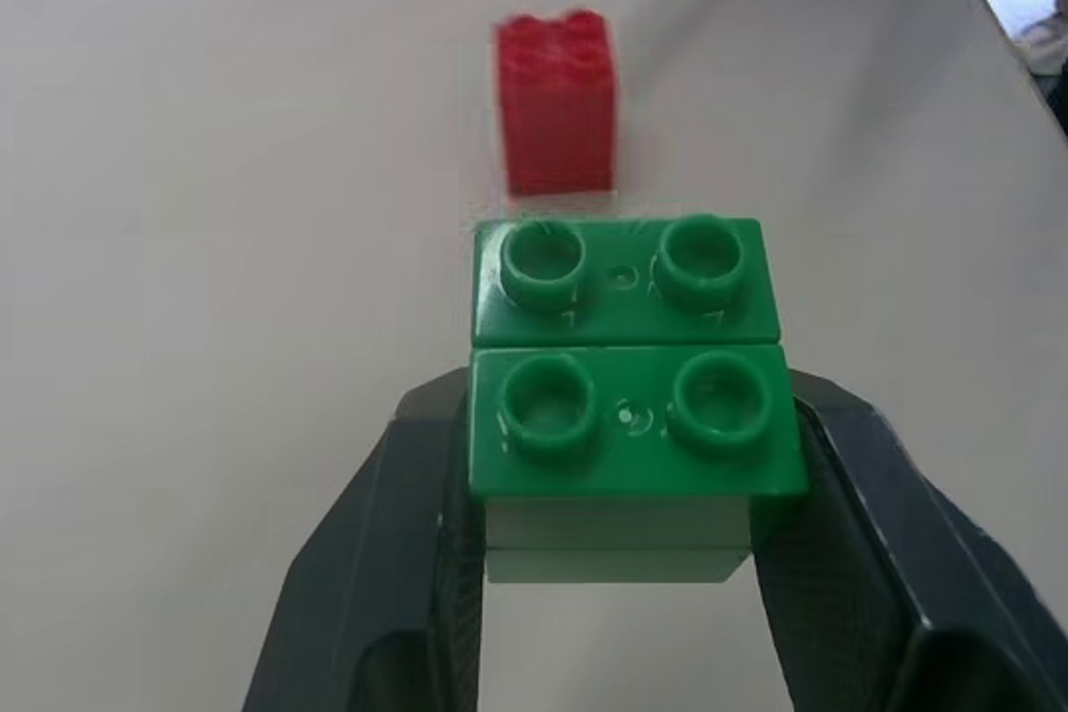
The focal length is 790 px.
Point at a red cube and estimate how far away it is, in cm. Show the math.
Pixel: (558, 104)
Opposite edges: (552, 18), (563, 194)
Size in pixels = √((563 - 552)² + (194 - 18)²) = 176 px
Real size ≈ 4.9 cm
Distance from the camera = focal length · real size / size in pixels = 790 · 4.9 / 176 = 22.0 cm
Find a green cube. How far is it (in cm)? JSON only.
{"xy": [634, 409], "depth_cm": 7.6}
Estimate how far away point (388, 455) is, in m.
0.074
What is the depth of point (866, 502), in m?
0.066
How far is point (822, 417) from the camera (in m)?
0.077
